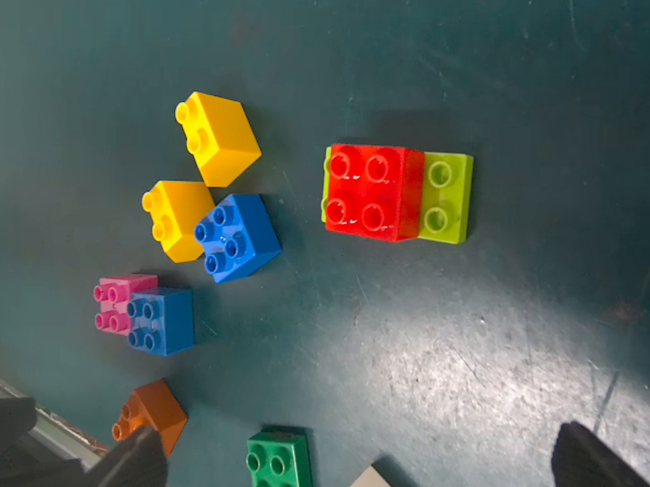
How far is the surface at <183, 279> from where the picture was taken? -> Close to 26.0 cm.
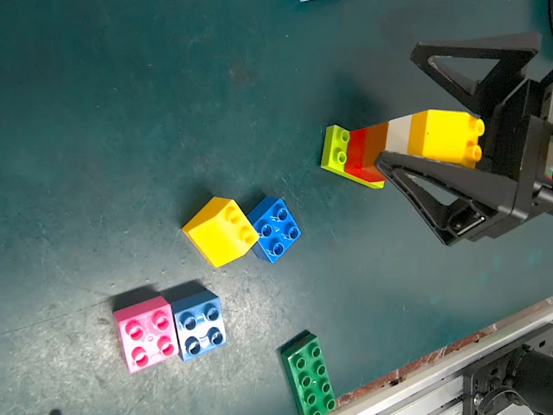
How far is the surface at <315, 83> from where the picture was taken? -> Close to 30.2 cm.
